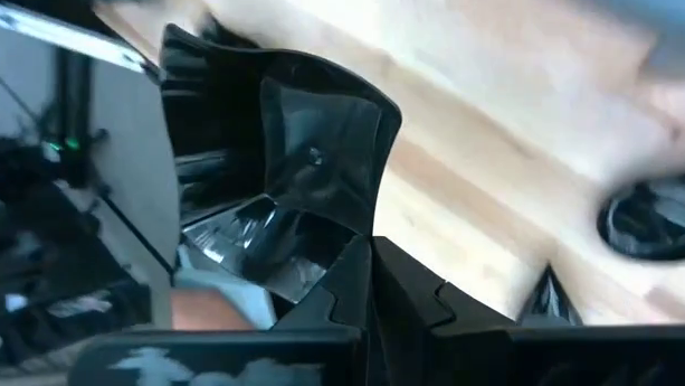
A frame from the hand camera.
The distance between the lens and point (514,137) is 0.235 metres.
Point (158,36) is farther from the camera than the dark glossy square mini plate seen at (312,162) by 0.274 metres.
The distance of the dark glossy square mini plate seen at (312,162) from point (663,302) is about 0.227 metres.
Looking at point (502,245) and point (684,201), the camera sits closer to point (684,201).
From the lens, point (372,39) is about 0.273 metres away.
The camera sees point (663,302) at a depth of 0.211 metres.
